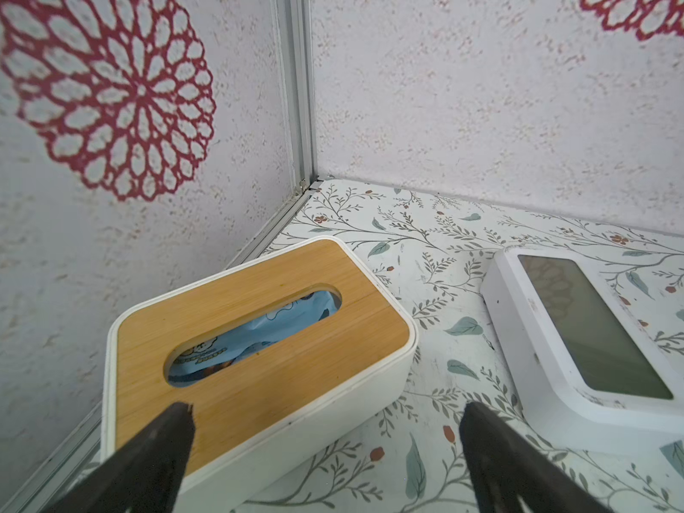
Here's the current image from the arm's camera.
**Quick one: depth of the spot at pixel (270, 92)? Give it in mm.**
~397 mm

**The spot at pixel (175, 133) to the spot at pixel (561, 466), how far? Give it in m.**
~0.390 m

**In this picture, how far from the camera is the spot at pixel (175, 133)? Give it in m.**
~0.277 m

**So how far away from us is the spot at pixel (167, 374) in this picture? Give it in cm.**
~17.0 cm

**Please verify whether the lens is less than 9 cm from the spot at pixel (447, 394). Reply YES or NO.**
NO

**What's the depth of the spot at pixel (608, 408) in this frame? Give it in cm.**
~15.4 cm

